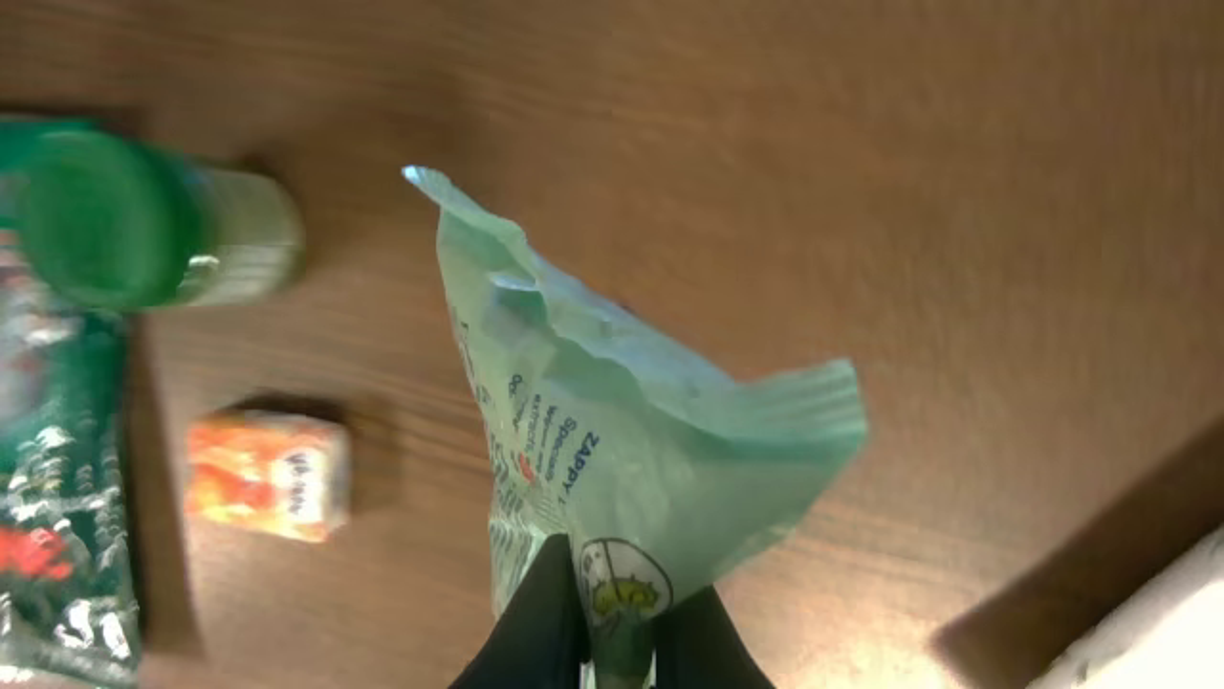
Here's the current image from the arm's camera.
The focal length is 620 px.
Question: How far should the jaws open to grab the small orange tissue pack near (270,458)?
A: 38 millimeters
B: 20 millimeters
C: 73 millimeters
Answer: C: 73 millimeters

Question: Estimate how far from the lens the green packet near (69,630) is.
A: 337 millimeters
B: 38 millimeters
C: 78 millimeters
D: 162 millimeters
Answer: A: 337 millimeters

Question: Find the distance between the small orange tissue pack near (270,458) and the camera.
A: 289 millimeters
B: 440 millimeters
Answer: A: 289 millimeters

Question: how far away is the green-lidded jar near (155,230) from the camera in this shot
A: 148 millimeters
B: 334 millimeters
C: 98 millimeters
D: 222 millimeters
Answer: D: 222 millimeters

